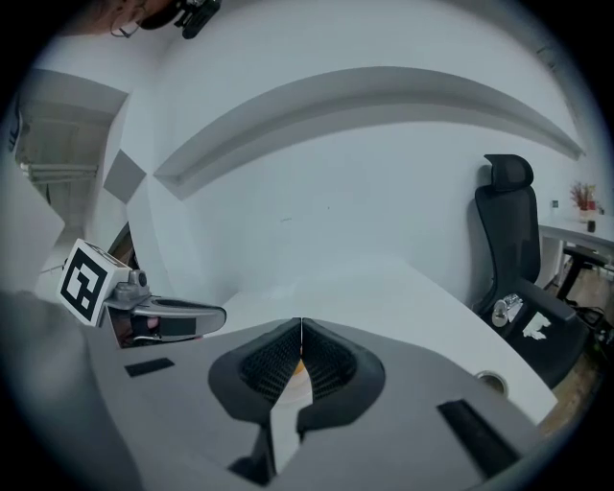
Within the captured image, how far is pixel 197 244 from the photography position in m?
0.670

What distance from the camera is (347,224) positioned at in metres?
0.521

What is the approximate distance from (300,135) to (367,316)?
638 millimetres

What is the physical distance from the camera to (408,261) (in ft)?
1.659

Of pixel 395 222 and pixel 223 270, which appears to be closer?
pixel 395 222

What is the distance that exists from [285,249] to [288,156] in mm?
367

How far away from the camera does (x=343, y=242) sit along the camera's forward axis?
1.760ft

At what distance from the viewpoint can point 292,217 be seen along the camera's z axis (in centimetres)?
55.0

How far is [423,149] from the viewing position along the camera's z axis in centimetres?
40.2

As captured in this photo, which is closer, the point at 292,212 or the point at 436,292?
the point at 436,292

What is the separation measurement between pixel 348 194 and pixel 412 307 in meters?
0.407

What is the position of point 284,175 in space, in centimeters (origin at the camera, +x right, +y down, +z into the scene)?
(-8.4, -26.8, 52.0)

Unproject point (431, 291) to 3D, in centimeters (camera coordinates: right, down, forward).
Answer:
(33.8, 12.3, 31.2)

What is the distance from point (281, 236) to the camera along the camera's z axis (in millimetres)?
574

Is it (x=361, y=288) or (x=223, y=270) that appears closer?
(x=361, y=288)

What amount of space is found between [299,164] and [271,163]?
4.61 inches

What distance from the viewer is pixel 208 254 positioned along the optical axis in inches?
26.31
